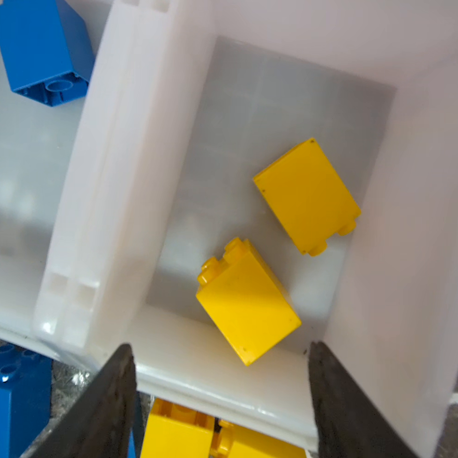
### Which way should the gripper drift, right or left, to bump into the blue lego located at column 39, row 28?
left

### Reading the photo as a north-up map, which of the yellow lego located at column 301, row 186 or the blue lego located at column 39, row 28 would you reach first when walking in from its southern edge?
the yellow lego

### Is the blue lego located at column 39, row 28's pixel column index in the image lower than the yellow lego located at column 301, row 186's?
yes

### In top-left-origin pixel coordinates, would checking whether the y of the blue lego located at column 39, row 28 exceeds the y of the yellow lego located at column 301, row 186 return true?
no

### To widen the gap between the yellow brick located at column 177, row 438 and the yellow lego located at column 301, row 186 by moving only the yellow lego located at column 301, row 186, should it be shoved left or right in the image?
right

